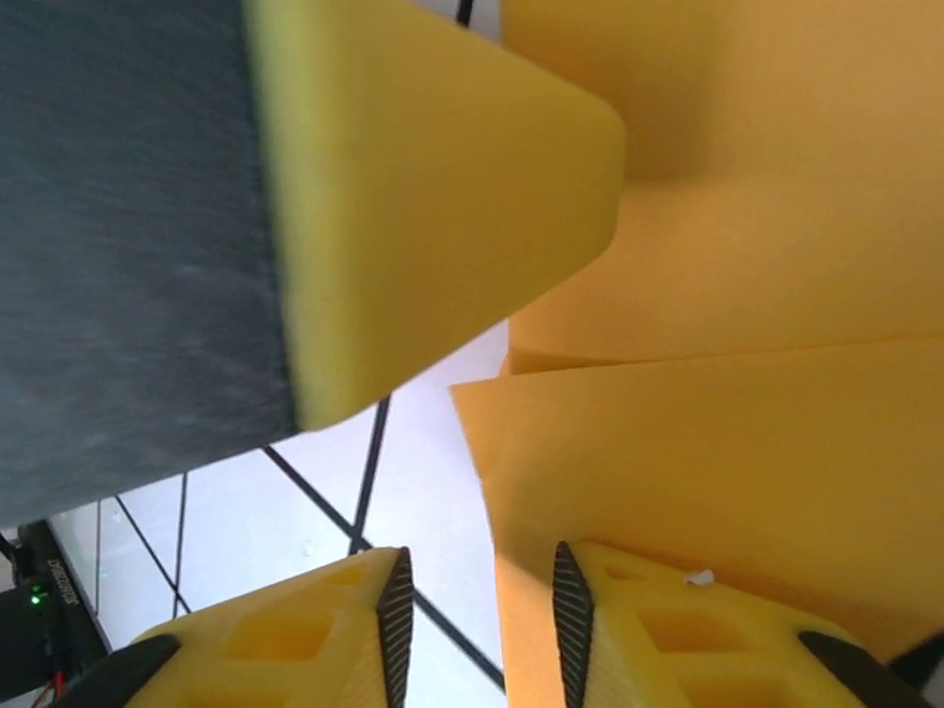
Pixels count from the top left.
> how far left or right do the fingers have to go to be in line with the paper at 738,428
From here, 33 mm right.
